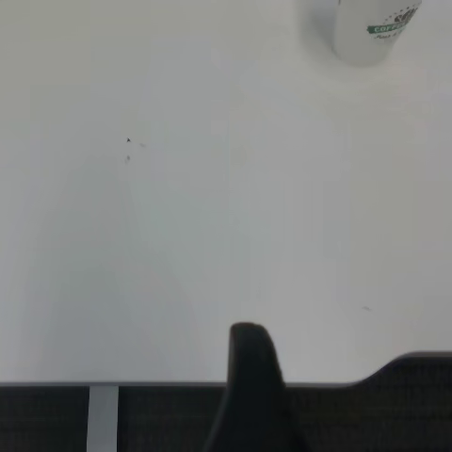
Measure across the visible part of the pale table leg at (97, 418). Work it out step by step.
True size ≈ 6.4 cm
Edges: (87, 418), (116, 419)
Size in the image = √((116 − 87)² + (419 − 418)²) = 29 px
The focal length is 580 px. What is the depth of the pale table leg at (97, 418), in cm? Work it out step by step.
Distance = focal length × true size / size in the image = 580 × 6.4 / 29 = 128.0 cm
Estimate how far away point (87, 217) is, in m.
0.538
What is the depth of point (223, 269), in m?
0.509
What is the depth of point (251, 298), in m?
0.497
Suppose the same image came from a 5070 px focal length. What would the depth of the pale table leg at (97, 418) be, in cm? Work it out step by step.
Distance = focal length × true size / size in the image = 5070 × 6.4 / 29 = 1118.9 cm
